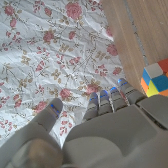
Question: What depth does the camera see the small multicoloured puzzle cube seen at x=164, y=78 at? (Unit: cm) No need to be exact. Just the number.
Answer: 16

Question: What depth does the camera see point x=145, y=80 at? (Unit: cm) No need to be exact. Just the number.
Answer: 19

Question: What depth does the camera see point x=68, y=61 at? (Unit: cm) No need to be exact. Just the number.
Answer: 56

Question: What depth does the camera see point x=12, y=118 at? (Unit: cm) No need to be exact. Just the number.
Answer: 56

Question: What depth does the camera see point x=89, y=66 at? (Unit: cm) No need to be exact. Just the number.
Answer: 54

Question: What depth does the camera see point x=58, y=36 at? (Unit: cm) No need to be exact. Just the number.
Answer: 59

